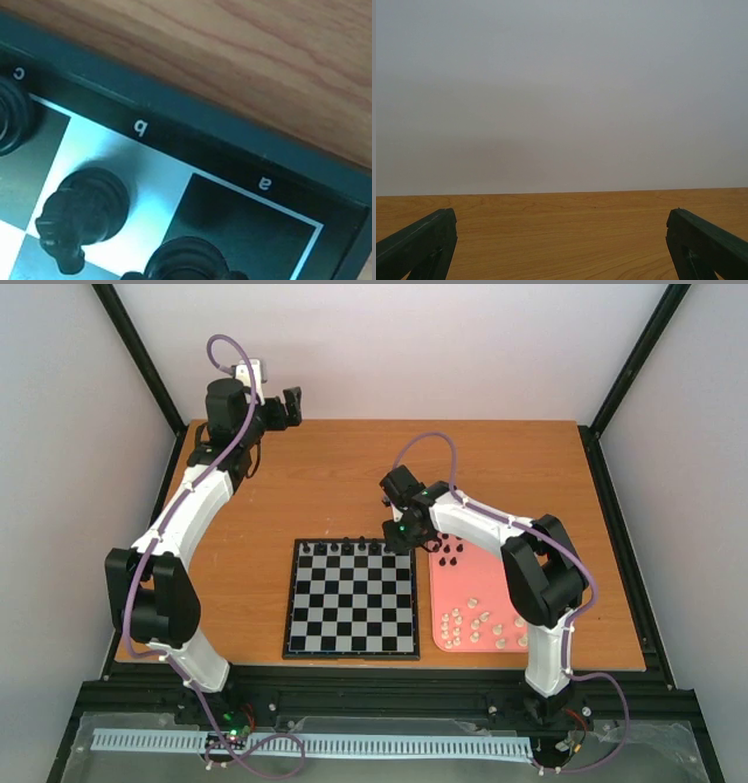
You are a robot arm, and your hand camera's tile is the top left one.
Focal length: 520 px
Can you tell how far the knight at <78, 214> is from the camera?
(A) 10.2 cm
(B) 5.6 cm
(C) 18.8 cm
(A) 10.2 cm
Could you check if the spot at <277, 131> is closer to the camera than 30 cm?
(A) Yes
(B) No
(A) Yes
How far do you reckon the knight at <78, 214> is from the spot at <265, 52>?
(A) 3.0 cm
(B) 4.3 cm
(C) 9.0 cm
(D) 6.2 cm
(D) 6.2 cm
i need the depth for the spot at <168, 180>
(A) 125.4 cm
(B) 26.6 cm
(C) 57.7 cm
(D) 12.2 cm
(D) 12.2 cm
